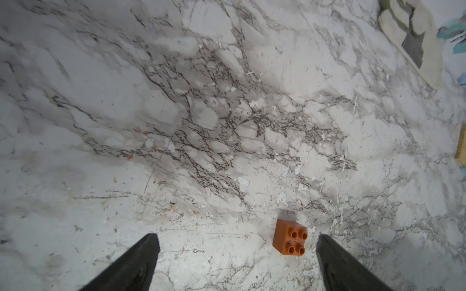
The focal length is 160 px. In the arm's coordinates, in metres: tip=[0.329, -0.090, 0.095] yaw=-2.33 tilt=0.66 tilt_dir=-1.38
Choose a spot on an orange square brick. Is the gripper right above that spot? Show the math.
Orange square brick: pixel (290, 237)
Going straight down, the gripper lands at: (202, 204)
Error right in the image: about 0.094 m
Error up in the image: about -0.039 m
Image right, in the arm's axes = (cos(yaw), sin(yaw)) = (cos(-2.33), sin(-2.33)) = (-0.688, -0.725)
Image up, in the arm's axes = (-sin(yaw), cos(yaw)) = (0.725, -0.688)
Move = error right * image right + error up * image up = 0.094 * (-0.688, -0.725) + (-0.039) * (0.725, -0.688) = (-0.093, -0.041) m
Goal = tip + move = (0.329, -0.090) + (-0.093, -0.041) = (0.236, -0.131) m
Distance to move = sqrt((-0.093)^2 + (-0.041)^2) = 0.102 m
Lined up (within 0.02 m)? 0.102 >= 0.02, so no
